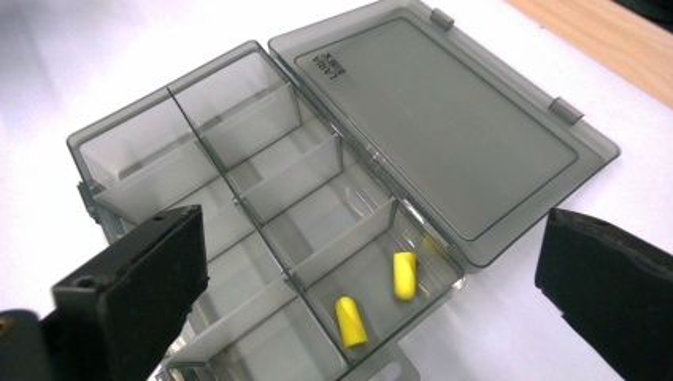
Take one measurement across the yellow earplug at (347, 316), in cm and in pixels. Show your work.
Real span ≈ 2.3 cm
Edge pixels: (341, 297), (356, 343)
Span in pixels = √((356 - 341)² + (343 - 297)²) = 48 px
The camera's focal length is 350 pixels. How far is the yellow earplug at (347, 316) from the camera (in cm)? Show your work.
Depth = focal length · real span / span in pixels = 350 · 2.3 / 48 = 16.8 cm
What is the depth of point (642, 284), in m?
0.062
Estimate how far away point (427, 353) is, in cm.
17.8
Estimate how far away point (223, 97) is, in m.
0.241
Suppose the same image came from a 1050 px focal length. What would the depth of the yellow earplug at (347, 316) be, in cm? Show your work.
Depth = focal length · real span / span in pixels = 1050 · 2.3 / 48 = 50.3 cm
